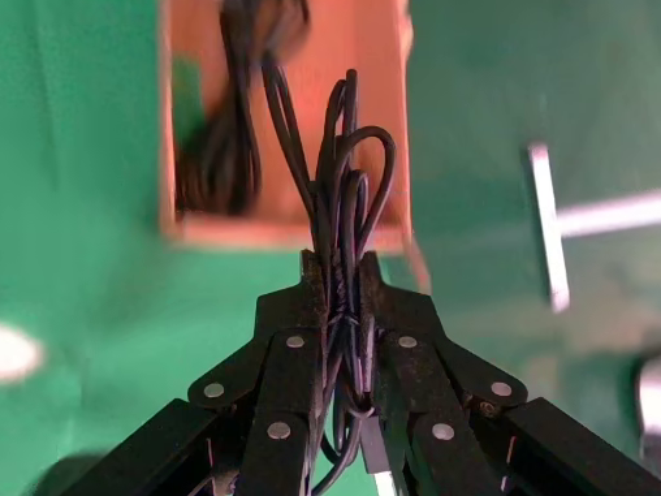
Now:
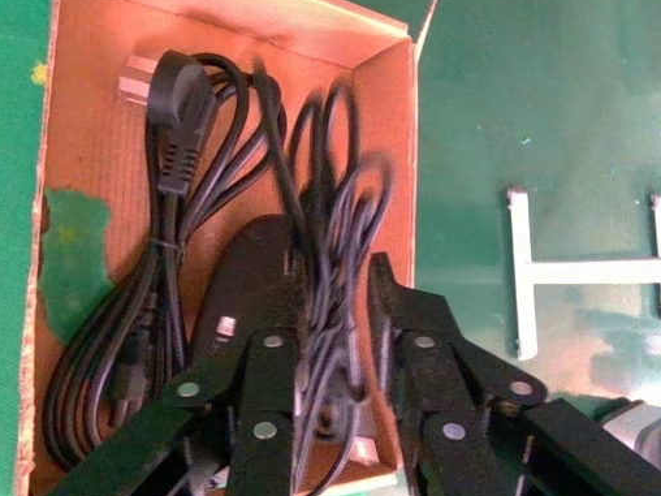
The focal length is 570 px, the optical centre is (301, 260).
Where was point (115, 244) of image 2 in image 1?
[207, 91]
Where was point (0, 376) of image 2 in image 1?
[138, 164]
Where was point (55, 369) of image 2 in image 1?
[170, 160]
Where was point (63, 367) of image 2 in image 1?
[174, 158]
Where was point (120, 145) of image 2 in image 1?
[198, 27]
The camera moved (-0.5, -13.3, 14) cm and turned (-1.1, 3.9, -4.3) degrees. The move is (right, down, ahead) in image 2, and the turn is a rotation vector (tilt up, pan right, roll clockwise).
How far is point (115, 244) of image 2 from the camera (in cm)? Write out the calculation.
In image 1: (207, 91)
Lens distortion: small
Without the rotation = (207, 91) rotated by (1.1, -3.9, 4.3) degrees = (180, 69)
Shift in y = 69 - 244 = -175 px
Pixels from centre = 69 - 260 = -191 px
Depth = (focal length * move down - pixels from centre * move ahead) / shift = (570 * (-13.3) - (-191) * 14) / (-175) = (-7581 - (-2674)) / (-175) = -4907 / (-175) = 28.0 cm
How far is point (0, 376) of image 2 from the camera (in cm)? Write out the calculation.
In image 1: (138, 164)
Lens distortion: small
Without the rotation = (138, 164) rotated by (1.1, -3.9, 4.3) degrees = (103, 137)
Shift in y = 137 - 376 = -239 px
Pixels from centre = 137 - 260 = -123 px
Depth = (focal length * move down - pixels from centre * move ahead) / shift = (570 * (-13.3) - (-123) * 14) / (-239) = (-7581 - (-1722)) / (-239) = -5859 / (-239) = 24.5 cm
